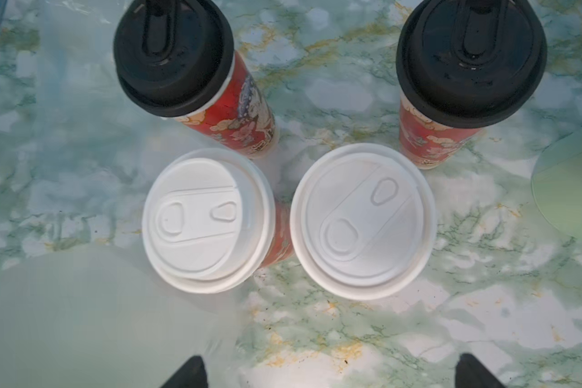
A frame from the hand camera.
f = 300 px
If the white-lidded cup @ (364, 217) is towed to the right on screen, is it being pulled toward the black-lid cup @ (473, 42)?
Yes
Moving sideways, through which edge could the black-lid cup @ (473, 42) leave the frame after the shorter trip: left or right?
Right
